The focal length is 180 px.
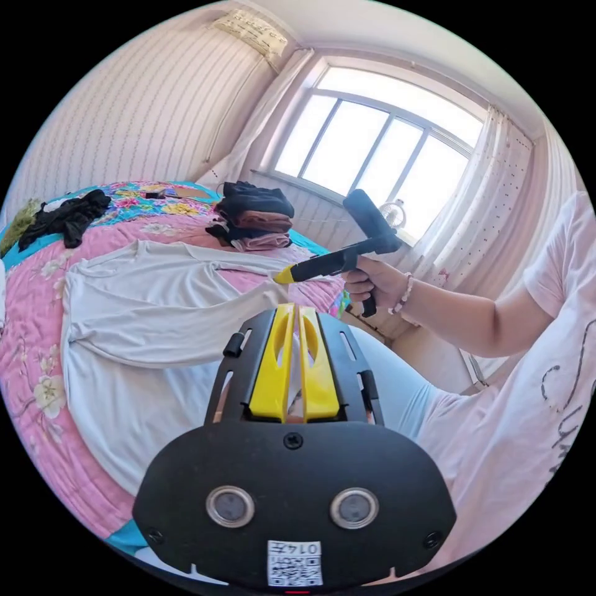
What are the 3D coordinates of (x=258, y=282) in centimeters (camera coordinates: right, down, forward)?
(-14.4, -7.6, 58.3)

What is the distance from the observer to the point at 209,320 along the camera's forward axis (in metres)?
0.362

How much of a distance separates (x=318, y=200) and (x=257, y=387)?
2036 millimetres

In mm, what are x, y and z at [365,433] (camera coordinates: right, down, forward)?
(22, 43, 47)

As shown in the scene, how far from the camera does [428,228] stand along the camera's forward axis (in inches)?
49.89

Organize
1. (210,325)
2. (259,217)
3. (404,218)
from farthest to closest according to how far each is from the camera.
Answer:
(404,218) > (259,217) > (210,325)

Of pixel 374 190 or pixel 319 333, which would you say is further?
pixel 374 190

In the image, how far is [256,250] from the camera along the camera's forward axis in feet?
2.537

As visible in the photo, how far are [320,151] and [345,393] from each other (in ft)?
8.145

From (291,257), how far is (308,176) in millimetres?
1658

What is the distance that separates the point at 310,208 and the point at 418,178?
1.266 meters

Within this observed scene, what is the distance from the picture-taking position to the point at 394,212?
4.791 feet

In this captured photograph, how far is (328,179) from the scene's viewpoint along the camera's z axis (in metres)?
1.749

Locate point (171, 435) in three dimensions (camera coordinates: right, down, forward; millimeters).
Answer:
(-190, 192, 170)

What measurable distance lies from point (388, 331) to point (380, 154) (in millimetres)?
2054

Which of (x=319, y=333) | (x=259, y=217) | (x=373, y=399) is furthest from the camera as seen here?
(x=259, y=217)

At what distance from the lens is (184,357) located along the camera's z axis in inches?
10.49

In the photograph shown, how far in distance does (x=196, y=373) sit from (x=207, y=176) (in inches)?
90.29

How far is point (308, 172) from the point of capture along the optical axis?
1813 millimetres

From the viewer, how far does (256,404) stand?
0.062 meters

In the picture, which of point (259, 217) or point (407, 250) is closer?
point (259, 217)

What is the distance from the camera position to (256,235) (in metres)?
0.725

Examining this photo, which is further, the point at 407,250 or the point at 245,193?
the point at 407,250
